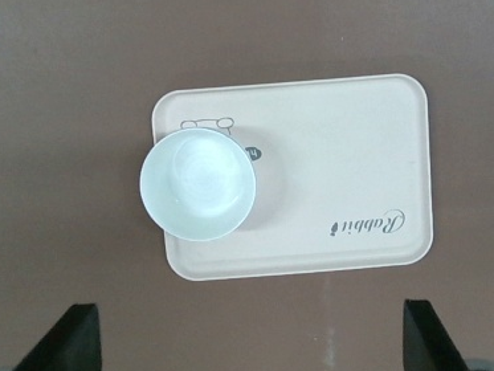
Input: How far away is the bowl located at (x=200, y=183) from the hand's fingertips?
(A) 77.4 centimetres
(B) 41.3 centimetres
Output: (B)
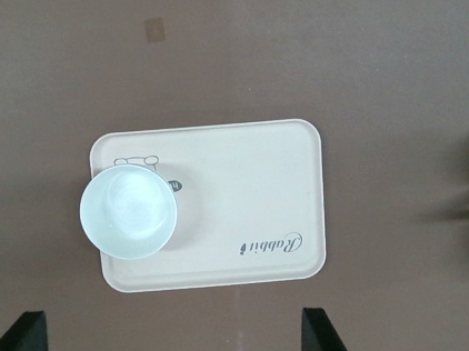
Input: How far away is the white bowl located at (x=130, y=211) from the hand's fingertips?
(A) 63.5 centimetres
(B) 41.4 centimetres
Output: (B)
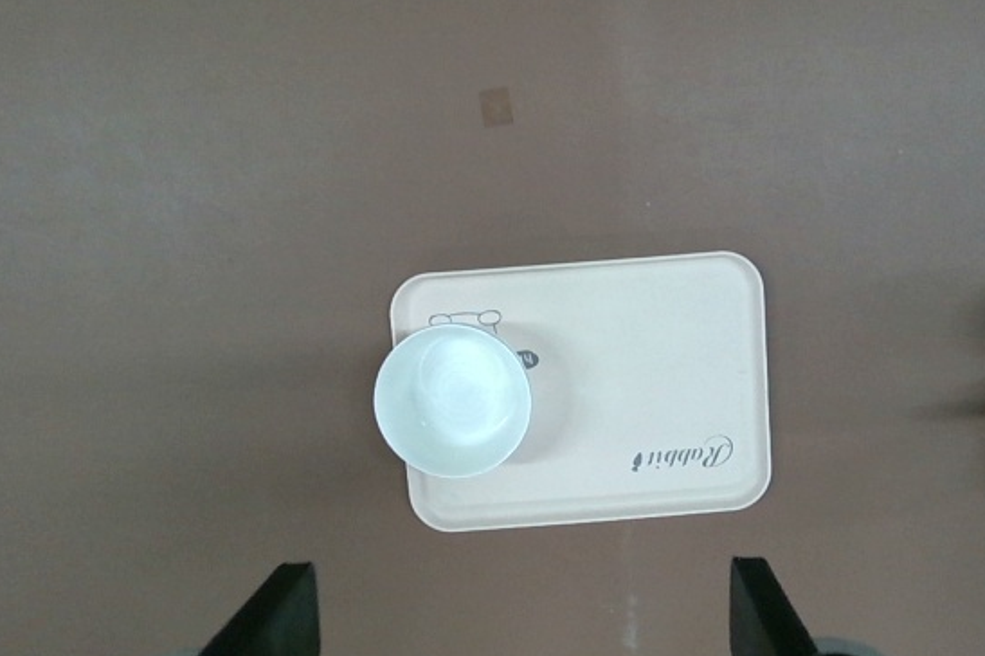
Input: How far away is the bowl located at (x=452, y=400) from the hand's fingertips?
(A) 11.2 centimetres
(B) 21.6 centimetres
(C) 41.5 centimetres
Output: (C)
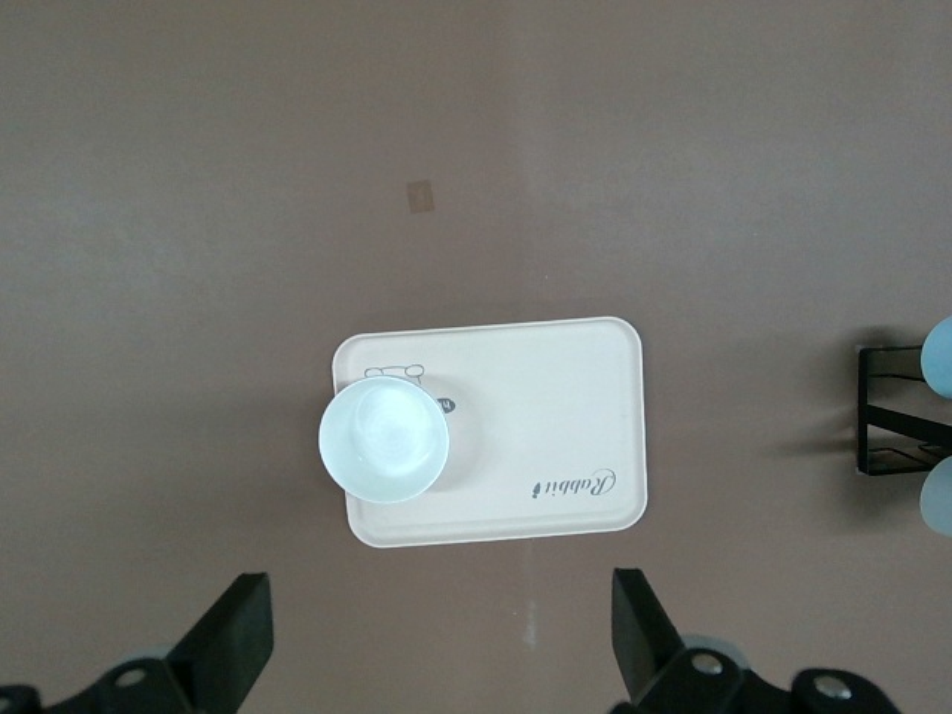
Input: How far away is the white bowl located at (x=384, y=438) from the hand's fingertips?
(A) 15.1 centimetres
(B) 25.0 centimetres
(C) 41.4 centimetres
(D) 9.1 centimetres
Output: (C)
